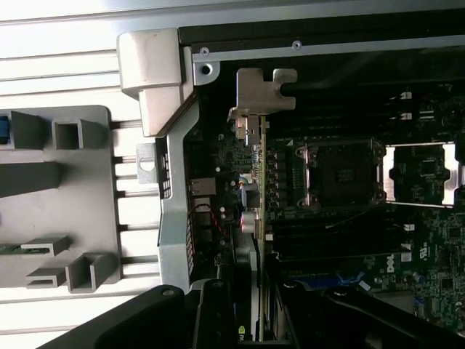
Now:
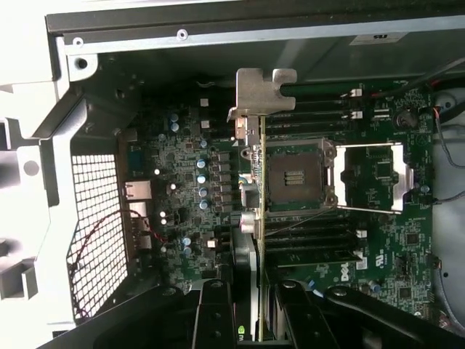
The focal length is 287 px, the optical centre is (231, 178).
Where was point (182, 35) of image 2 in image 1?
[296, 45]
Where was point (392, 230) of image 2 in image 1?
[436, 224]
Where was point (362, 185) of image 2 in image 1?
[408, 182]
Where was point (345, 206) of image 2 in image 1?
[394, 201]
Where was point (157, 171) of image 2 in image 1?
[218, 169]
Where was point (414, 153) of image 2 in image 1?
[459, 152]
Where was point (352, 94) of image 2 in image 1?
[402, 97]
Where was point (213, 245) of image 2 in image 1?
[271, 238]
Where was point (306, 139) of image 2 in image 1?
[356, 139]
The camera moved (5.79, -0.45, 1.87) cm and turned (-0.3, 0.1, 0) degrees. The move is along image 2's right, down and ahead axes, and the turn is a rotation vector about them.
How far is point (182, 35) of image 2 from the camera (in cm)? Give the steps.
In image 1: (296, 45)
Lens distortion: small
Without the rotation = (296, 45) rotated by (0.3, -0.1, 0) degrees = (296, 43)
Disparity in x = 296 − 182 = 114 px
Pixels from centre = 296 − 231 = 65 px
Depth = (focal length × move right − pixels from centre × move ahead) ÷ disparity = (287 × 5.79 − 65 × 1.87) ÷ 114 = (1661.73 − 121.55) ÷ 114 = 1540.18 ÷ 114 = 13.5 cm
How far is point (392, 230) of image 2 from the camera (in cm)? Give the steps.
In image 1: (436, 224)
Lens distortion: small
Without the rotation = (436, 224) rotated by (0.3, -0.1, 0) degrees = (435, 222)
Disparity in x = 435 − 392 = 43 px
Pixels from centre = 435 − 231 = 204 px
Depth = (focal length × move right − pixels from centre × move ahead) ÷ disparity = (287 × 5.79 − 204 × 1.87) ÷ 43 = (1661.73 − 381.48) ÷ 43 = 1280.25 ÷ 43 = 29.8 cm
